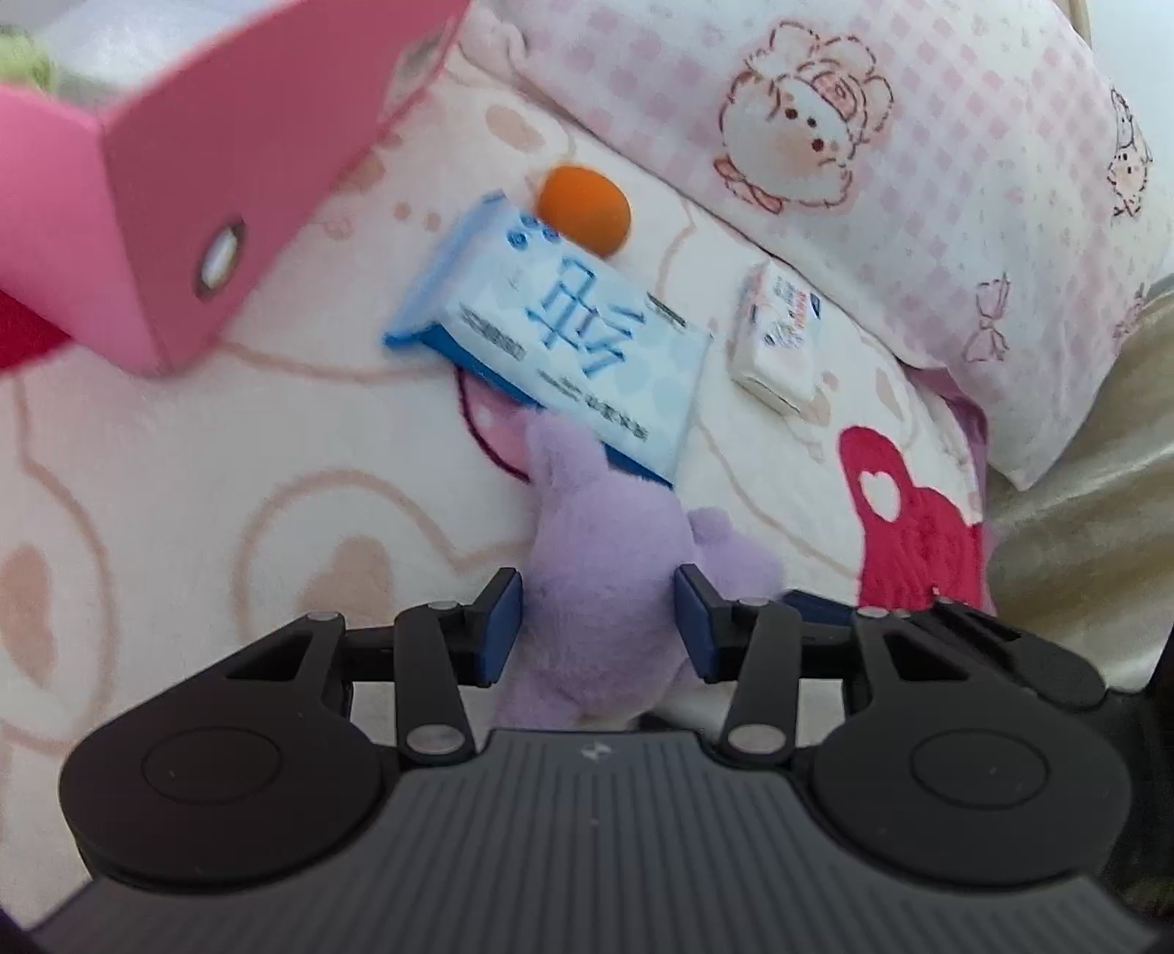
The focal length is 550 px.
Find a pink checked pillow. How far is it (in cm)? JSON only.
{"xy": [844, 147], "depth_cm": 27.2}
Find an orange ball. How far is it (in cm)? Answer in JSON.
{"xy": [585, 208], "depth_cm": 21.2}
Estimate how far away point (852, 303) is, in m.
0.34
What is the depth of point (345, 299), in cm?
17.9
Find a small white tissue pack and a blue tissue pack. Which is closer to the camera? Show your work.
Small white tissue pack: at (778, 338), depth: about 26.5 cm
Blue tissue pack: at (558, 331), depth: about 19.7 cm
Depths: 19.7 < 26.5
Closer to the camera: blue tissue pack
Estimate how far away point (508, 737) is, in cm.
6.1
